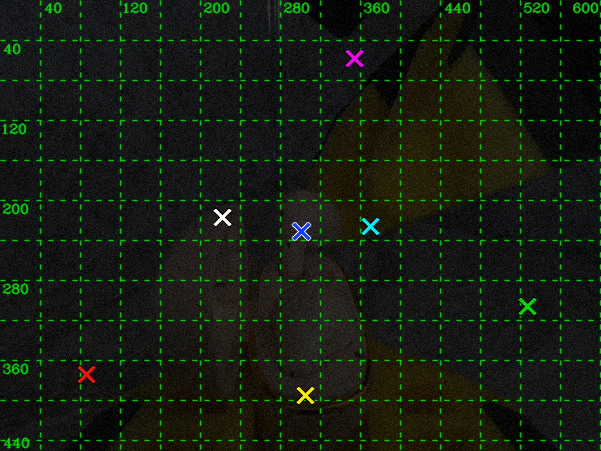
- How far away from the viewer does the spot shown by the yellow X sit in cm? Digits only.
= 5.8
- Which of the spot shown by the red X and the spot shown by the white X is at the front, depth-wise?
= spot shown by the white X
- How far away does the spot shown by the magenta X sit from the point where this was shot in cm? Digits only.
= 75.0
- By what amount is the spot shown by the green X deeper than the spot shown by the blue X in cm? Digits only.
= 39.8
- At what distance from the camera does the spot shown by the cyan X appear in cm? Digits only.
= 11.8
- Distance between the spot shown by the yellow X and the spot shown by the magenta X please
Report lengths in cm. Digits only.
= 79.0
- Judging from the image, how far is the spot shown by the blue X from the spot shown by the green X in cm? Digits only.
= 50.7
